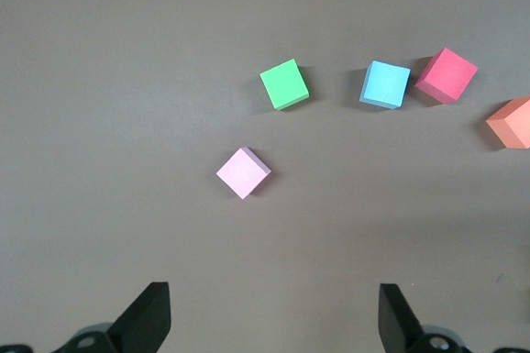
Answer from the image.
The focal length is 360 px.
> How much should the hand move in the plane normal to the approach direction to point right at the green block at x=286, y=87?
6 mm to the left, 158 mm up
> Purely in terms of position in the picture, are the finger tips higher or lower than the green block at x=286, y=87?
Lower
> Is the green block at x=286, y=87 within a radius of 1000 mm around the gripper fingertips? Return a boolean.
True
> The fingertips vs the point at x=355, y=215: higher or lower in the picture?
Lower
